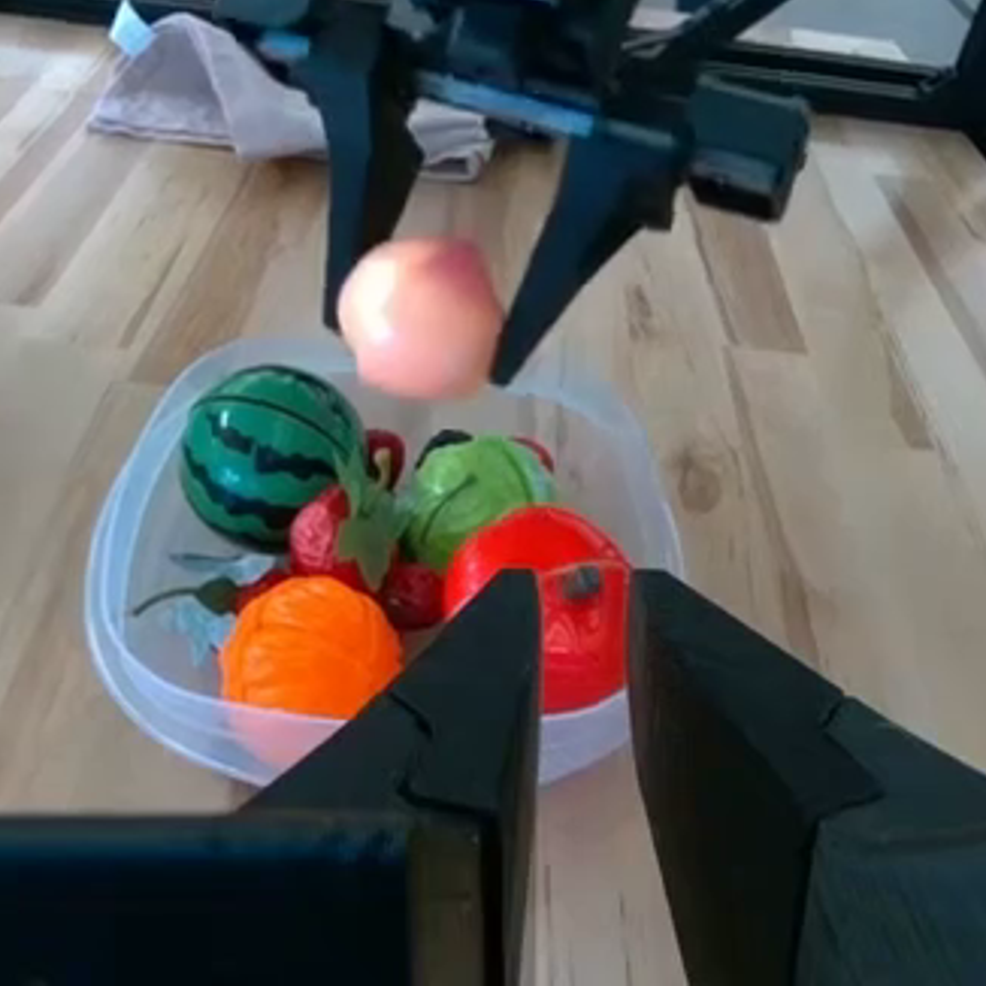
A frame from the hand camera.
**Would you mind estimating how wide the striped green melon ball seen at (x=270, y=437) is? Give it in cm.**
Around 5.9 cm

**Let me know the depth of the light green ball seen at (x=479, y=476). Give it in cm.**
Around 30.2 cm

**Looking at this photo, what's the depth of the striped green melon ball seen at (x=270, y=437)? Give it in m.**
Around 0.307 m

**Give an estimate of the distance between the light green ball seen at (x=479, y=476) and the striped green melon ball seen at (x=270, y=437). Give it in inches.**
Around 2.6 in

